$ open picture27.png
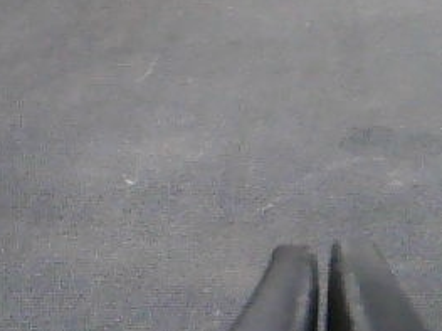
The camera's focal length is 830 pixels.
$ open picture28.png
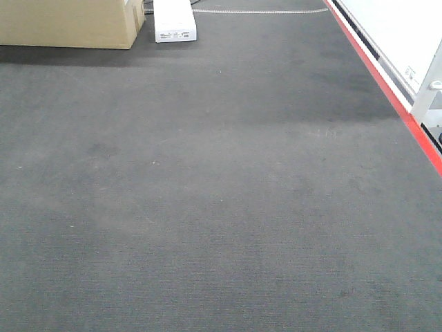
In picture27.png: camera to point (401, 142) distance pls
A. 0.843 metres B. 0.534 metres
B.
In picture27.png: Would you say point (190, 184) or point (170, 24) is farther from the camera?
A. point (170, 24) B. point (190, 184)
A.
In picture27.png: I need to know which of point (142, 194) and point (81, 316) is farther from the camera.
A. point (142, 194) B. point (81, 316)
A.
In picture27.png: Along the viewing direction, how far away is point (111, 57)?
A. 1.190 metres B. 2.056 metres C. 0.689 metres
C.
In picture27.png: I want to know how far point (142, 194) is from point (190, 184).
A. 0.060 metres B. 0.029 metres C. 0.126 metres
B.
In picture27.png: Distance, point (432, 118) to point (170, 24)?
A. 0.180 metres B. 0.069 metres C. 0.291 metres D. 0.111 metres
C.
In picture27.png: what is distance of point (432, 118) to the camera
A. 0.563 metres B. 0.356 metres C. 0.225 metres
A.
